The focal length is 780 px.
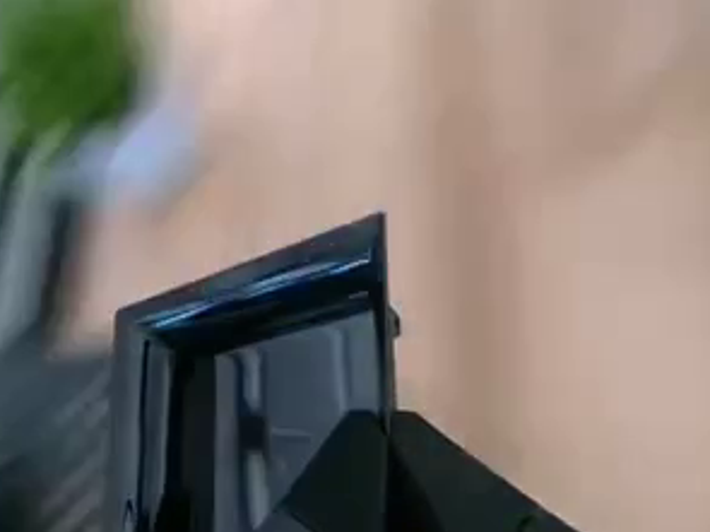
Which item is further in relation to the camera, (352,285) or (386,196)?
(386,196)

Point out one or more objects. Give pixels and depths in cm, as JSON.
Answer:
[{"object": "square black mini plate", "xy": [251, 398], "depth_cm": 13.4}]

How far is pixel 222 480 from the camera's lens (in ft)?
0.427

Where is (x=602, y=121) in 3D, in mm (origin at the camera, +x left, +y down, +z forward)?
(-125, -73, 408)

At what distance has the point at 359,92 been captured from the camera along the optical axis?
1.556 feet

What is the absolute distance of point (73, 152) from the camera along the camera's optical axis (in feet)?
1.380

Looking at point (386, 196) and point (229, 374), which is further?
point (386, 196)

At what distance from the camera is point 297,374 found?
131mm

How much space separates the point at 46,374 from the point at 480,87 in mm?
279

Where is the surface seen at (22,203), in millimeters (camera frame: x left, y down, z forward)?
(226, -42, 521)

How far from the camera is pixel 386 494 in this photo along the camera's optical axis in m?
0.079

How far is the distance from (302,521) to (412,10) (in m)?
0.455

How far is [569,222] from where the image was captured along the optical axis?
391mm

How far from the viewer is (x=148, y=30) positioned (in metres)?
0.573

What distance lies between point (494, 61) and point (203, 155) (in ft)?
0.614

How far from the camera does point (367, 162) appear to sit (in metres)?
0.451

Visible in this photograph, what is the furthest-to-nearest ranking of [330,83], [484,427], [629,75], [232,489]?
[330,83]
[629,75]
[484,427]
[232,489]

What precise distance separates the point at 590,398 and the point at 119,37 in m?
0.300
